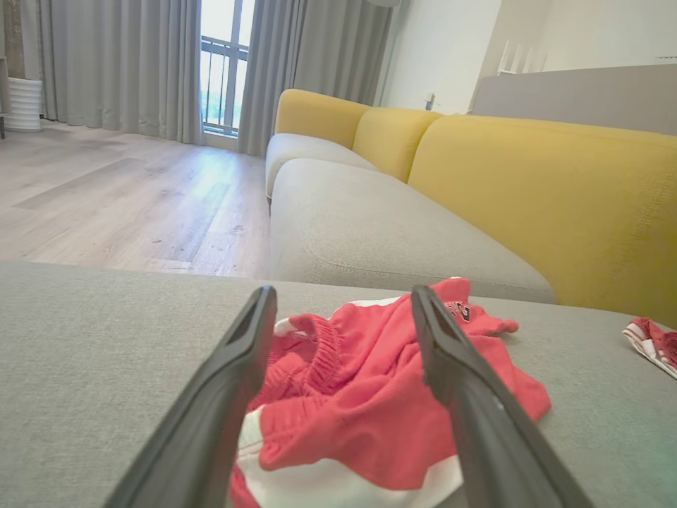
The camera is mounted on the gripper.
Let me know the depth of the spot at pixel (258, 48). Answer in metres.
The spot at pixel (258, 48) sits about 3.196m away.
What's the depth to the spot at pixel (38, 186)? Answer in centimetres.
It's 154.9cm away.
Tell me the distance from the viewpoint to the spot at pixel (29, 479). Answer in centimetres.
Close to 15.1cm.
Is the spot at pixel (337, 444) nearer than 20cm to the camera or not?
yep
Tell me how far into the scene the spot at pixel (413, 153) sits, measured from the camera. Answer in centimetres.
That's 170.5cm.
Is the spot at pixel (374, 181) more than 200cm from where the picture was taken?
nope
